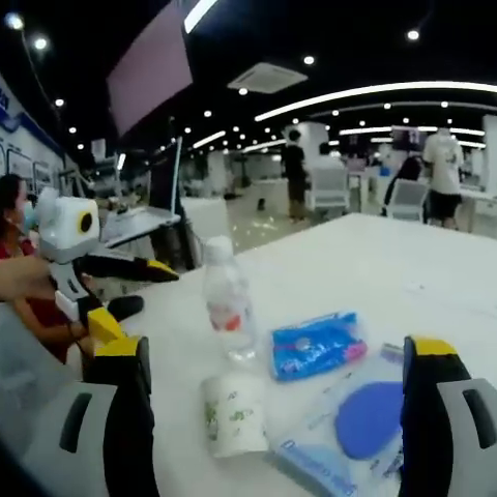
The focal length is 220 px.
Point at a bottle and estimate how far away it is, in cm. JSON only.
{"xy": [225, 282], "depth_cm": 24.0}
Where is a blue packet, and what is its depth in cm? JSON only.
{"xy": [322, 344], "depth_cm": 27.3}
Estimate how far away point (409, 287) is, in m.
0.403
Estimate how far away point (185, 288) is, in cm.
49.1
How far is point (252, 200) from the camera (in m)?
5.264
